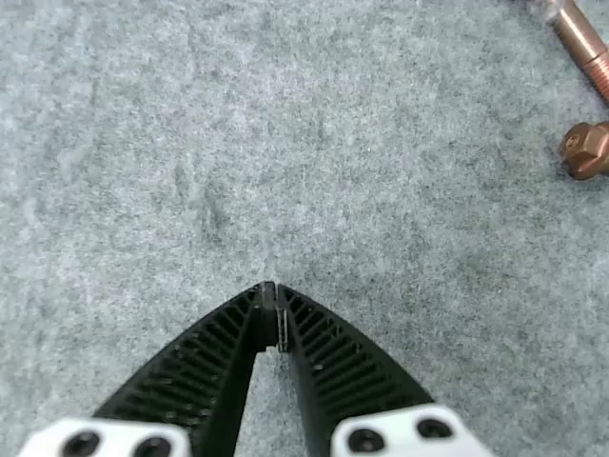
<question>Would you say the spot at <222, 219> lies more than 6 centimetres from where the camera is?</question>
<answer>Yes.</answer>
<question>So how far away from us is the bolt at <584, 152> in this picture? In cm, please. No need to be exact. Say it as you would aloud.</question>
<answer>Fourteen centimetres.</answer>
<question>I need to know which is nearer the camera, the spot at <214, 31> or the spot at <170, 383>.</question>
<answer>The spot at <170, 383>.</answer>
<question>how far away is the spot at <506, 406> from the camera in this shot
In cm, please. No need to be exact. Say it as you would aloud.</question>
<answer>Fourteen centimetres.</answer>
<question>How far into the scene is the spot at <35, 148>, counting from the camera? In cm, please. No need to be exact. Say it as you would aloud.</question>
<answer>Sixteen centimetres.</answer>
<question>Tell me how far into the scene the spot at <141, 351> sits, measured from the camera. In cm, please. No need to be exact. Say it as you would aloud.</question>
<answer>Fifteen centimetres.</answer>
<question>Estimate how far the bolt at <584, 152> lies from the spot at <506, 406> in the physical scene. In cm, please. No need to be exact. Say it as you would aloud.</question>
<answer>Nine centimetres.</answer>
